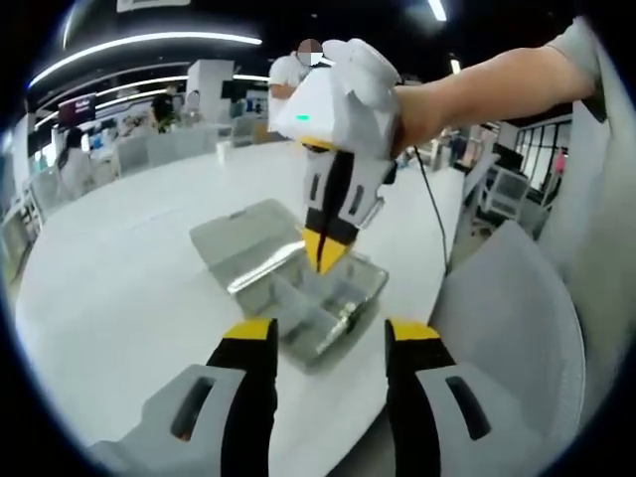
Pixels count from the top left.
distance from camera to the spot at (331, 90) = 102 mm.
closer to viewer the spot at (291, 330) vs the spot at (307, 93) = The spot at (307, 93).
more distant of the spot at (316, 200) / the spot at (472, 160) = The spot at (472, 160).
